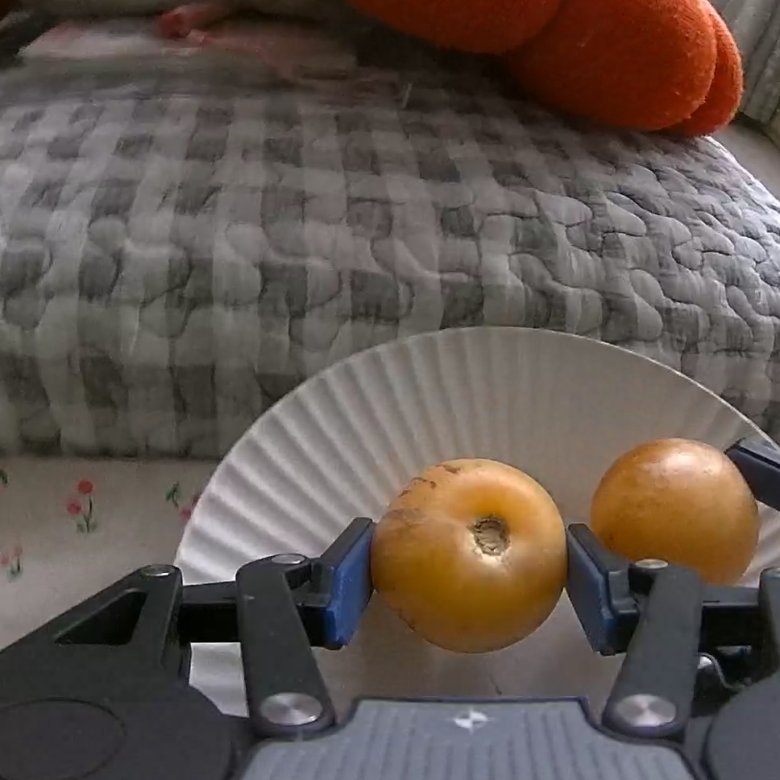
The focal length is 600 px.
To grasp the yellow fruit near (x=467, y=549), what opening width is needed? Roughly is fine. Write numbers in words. five centimetres
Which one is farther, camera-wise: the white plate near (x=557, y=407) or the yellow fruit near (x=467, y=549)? the white plate
